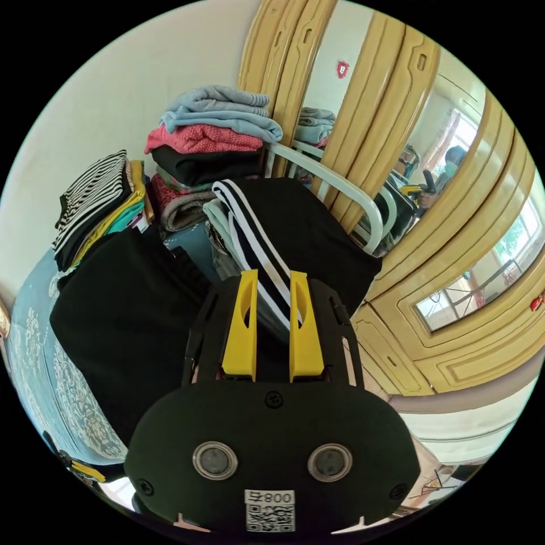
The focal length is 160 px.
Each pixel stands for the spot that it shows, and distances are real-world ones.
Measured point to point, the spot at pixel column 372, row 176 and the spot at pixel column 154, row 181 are 78 centimetres apart.
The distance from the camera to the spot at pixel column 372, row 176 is 37 centimetres.
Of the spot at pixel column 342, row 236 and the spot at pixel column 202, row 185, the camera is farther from the spot at pixel column 202, row 185.
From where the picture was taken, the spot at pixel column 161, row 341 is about 17 centimetres away.
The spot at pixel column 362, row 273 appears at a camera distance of 33 centimetres.
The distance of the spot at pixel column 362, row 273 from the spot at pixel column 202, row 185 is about 52 centimetres.
